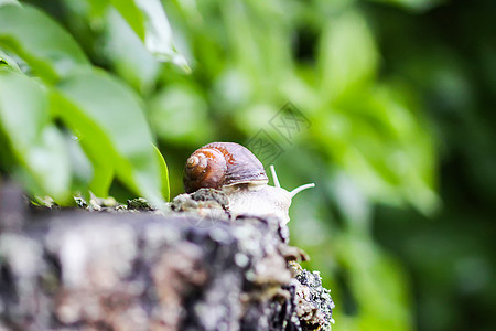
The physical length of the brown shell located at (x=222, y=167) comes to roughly 3.5 centimetres.
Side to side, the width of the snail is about 2.8 centimetres.
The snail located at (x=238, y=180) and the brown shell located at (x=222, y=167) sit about 1.0 centimetres from each other.
